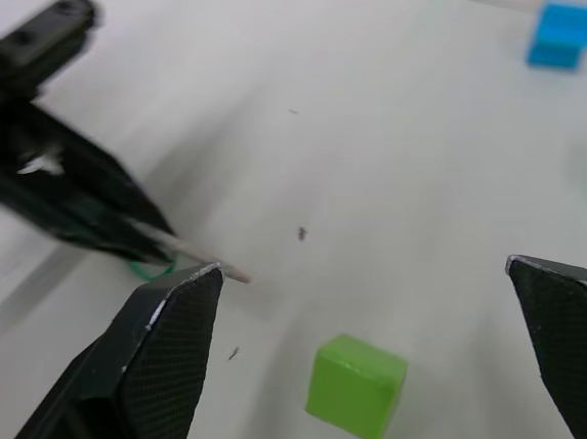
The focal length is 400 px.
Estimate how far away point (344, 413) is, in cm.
13.5
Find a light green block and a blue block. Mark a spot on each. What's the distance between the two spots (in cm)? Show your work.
Light green block: pixel (359, 378), depth ≈ 12.7 cm
Blue block: pixel (563, 33), depth ≈ 23.5 cm
Offset in the image plane ≈ 21.3 cm
Depth offset = 23.5 - 12.7 = 10.8 cm
Total distance = √(offset in the image plane² + depth offset²) = √(21.3² + 10.8²) = 23.9 cm
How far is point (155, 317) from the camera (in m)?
0.067
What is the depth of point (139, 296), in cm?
7.3
